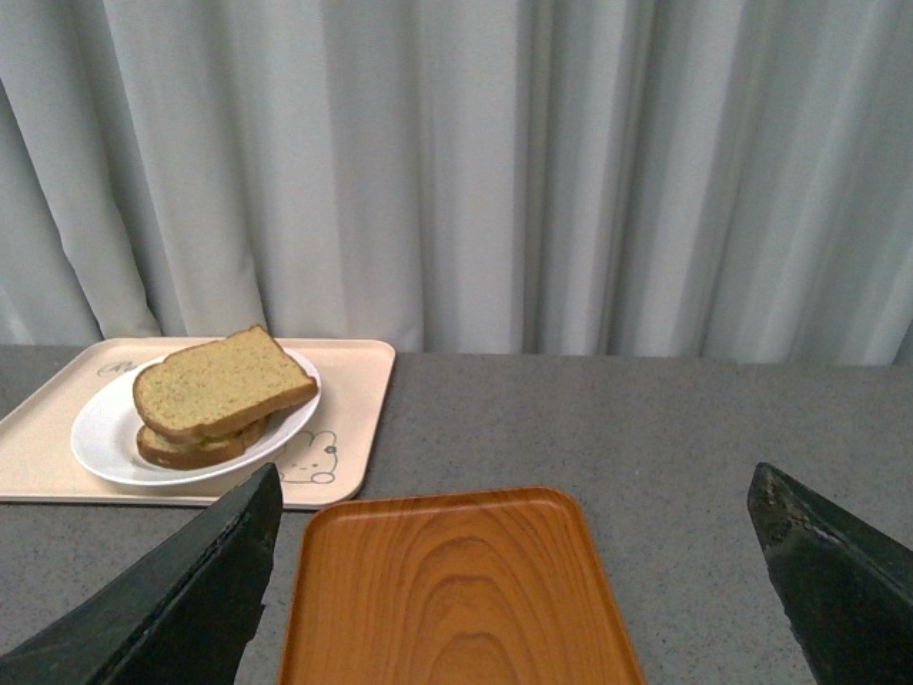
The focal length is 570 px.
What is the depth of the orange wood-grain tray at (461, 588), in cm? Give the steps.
True size ≈ 22.0 cm
Opposite edges: (296, 585), (608, 585)
Size in pixels = 608 - 296 = 312 px
Depth = focal length · true size / size in pixels = 570 · 22.0 / 312 = 40.2 cm
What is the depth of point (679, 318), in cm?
66.4
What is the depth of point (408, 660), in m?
0.356
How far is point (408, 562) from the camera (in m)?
0.419
